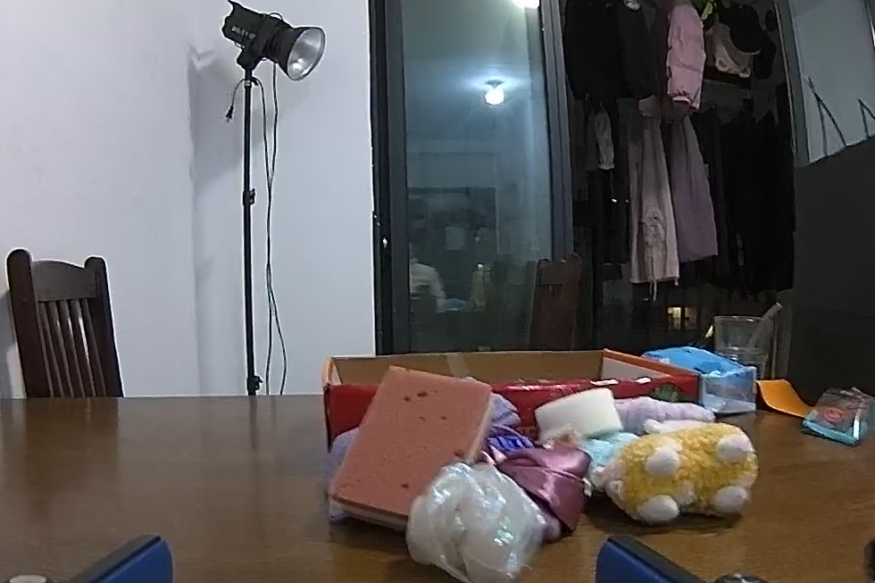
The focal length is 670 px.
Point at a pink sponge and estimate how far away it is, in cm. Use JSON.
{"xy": [412, 447], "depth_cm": 38.7}
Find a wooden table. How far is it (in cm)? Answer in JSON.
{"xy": [212, 496], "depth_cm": 46.4}
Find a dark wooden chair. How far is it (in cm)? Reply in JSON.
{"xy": [66, 340], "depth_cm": 111.8}
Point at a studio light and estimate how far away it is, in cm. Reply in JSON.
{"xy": [274, 45], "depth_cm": 176.6}
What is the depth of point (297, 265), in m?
2.085
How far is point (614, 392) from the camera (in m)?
0.522
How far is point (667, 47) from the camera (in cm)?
247.7
